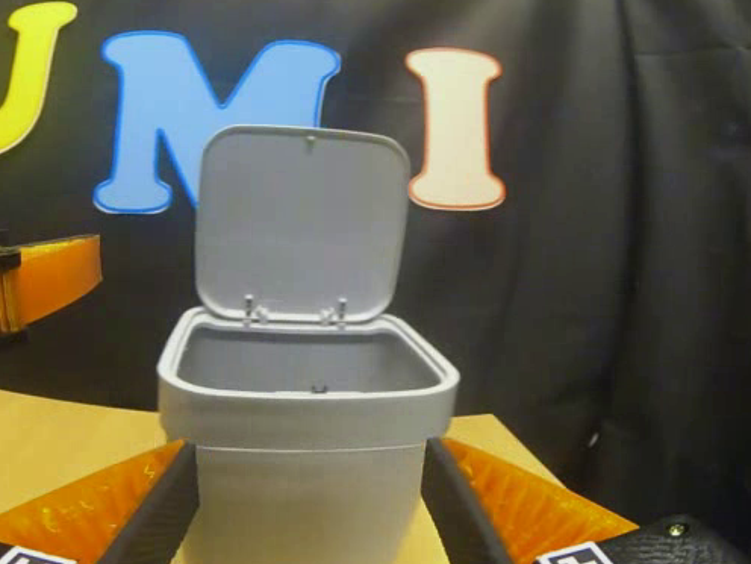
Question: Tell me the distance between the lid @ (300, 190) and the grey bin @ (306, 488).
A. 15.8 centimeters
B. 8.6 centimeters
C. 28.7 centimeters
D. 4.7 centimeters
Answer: C. 28.7 centimeters

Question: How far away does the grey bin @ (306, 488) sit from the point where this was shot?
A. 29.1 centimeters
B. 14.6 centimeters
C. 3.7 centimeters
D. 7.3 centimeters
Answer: A. 29.1 centimeters

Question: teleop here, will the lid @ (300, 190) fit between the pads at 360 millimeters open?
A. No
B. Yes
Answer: B. Yes

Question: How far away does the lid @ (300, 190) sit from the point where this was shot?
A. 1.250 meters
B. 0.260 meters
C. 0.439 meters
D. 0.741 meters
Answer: C. 0.439 meters

